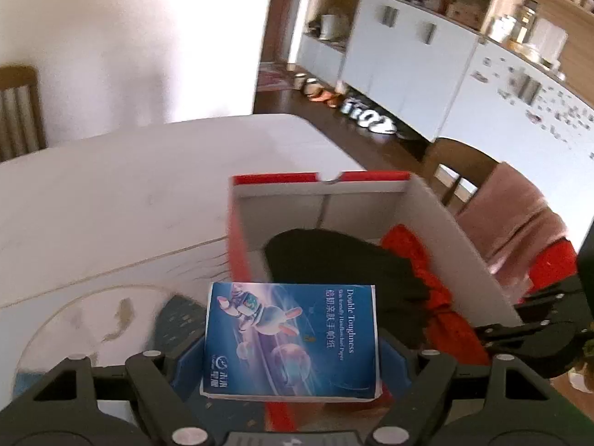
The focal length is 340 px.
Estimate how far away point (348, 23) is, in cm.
232.3
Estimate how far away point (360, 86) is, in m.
2.360
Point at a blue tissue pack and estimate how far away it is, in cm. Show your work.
Position in the image: (291, 342)
Endpoints: (291, 401), (293, 283)
Span in pixels = sqrt((293 - 291)**2 + (401 - 283)**2) = 118 px
Real span ~ 4.8 cm
Depth = focal length * real span / span in pixels = 340 * 4.8 / 118 = 13.8 cm
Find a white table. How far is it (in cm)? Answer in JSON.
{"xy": [88, 204], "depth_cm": 39.6}
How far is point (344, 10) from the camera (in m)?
2.304
